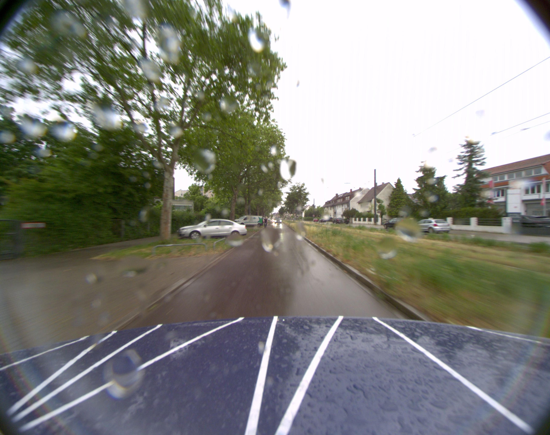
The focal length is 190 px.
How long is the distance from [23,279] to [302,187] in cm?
2343

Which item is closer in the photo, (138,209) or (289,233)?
(138,209)

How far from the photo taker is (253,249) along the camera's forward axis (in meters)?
10.4

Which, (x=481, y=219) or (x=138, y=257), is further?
(x=481, y=219)

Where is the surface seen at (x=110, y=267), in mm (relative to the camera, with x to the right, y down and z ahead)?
(-5464, 1566, 6378)

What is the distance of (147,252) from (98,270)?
2212mm

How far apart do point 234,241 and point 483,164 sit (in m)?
28.4

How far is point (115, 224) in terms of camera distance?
447 inches

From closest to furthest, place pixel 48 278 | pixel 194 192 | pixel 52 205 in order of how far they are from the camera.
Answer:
pixel 48 278 < pixel 52 205 < pixel 194 192

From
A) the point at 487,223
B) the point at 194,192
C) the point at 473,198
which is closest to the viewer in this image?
the point at 487,223

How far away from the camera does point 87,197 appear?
9.46m

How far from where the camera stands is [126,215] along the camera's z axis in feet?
38.4

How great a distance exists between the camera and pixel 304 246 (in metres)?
11.1

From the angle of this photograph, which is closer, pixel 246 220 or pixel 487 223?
pixel 487 223

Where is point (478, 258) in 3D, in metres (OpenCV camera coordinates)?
(7.71, 1.49, 7.36)

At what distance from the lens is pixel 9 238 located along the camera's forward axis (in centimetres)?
656

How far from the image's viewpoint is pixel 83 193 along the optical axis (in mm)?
8924

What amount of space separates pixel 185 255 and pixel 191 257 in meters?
0.38

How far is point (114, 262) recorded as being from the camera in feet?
22.3

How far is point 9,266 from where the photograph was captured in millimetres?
6270

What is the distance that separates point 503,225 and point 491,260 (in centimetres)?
1629

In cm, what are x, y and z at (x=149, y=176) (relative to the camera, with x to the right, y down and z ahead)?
(-813, -276, 1238)

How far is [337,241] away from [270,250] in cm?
369
